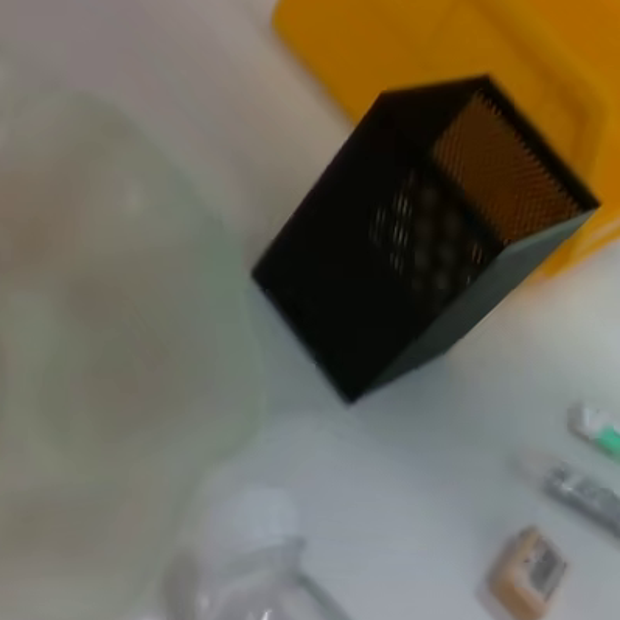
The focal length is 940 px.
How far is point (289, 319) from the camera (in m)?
0.386
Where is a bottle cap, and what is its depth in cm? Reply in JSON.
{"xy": [246, 527], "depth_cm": 28.1}
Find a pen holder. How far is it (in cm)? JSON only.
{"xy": [429, 255], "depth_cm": 33.4}
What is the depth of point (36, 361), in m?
0.315
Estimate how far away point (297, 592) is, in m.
0.317
